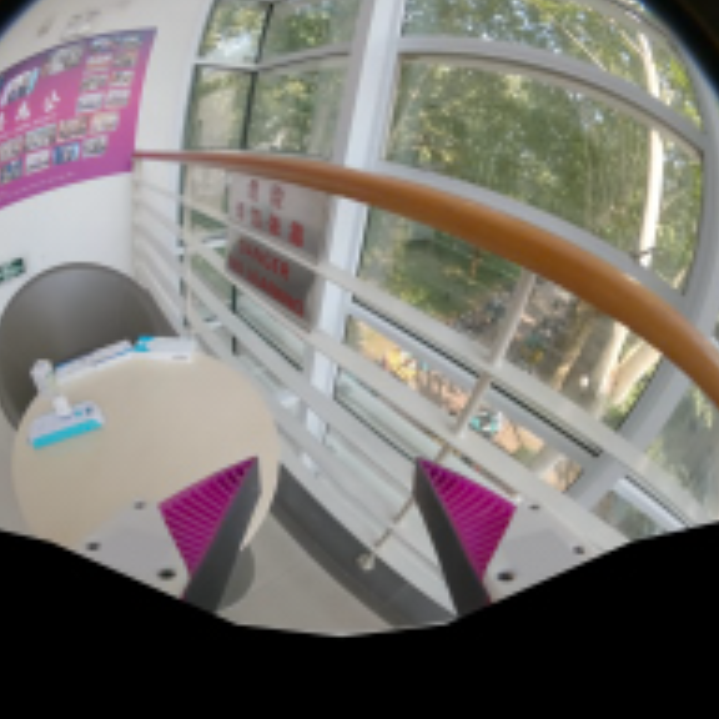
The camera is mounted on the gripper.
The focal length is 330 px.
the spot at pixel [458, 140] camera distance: 1.21 m
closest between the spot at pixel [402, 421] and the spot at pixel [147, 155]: the spot at pixel [147, 155]
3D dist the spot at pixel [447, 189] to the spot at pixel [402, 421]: 1.66 m
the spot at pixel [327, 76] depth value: 1.51 m
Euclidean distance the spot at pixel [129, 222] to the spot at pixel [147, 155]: 0.81 m
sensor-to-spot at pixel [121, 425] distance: 0.50 m
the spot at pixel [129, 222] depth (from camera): 1.82 m
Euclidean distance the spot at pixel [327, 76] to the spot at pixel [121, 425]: 2.22 m
